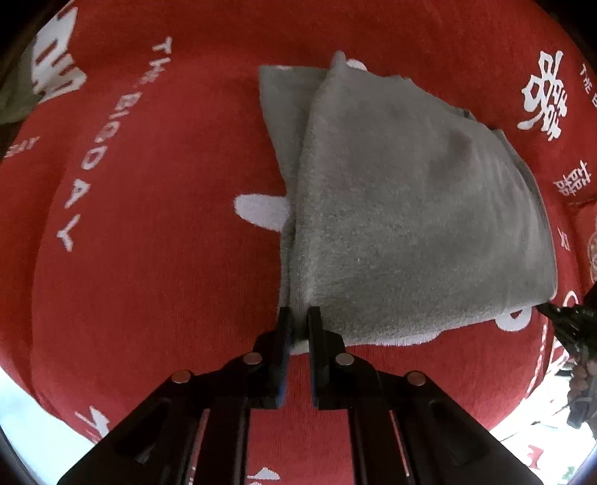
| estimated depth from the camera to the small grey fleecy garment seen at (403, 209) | 0.15 m |
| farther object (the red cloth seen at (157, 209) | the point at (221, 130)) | The point at (221, 130) |
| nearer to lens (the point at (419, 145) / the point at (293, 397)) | The point at (293, 397) |
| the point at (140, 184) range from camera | 0.14 m |
